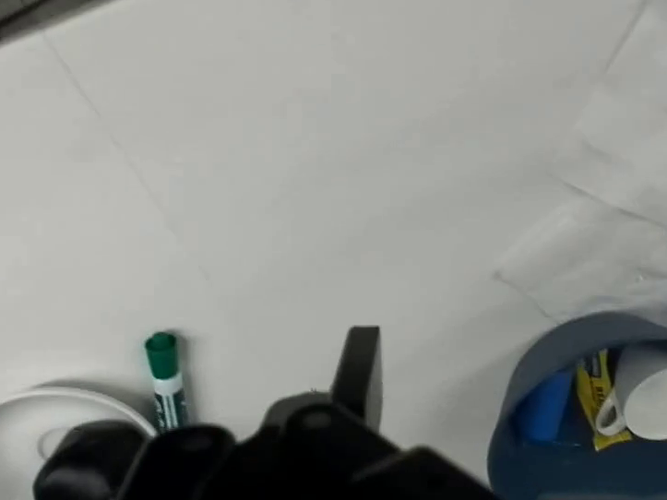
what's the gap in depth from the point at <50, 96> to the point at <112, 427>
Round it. 9cm.
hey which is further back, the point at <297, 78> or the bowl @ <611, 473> The bowl @ <611, 473>.
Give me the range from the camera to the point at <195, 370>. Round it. 44cm.
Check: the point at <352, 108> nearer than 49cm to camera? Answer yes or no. Yes.
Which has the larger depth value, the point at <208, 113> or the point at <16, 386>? The point at <16, 386>.
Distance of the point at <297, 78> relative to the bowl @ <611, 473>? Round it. 35cm.
